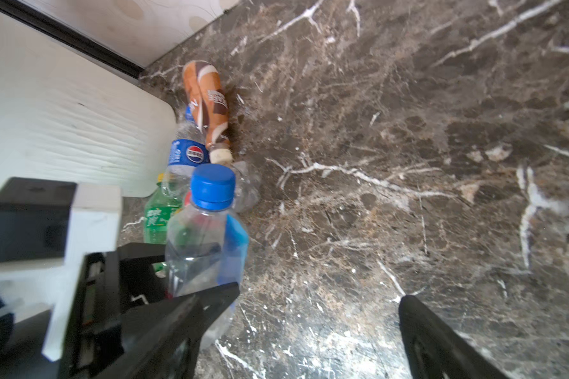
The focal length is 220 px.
Q1. A hand reaching in from which edge of the photo is less likely to knock the green bottle at column 164, row 205, left or right?
A1. right

Q2. To nudge the blue-labelled bottle at column 206, row 247 with the gripper, which way should the gripper head, left or right, from the camera's view?
A2. left

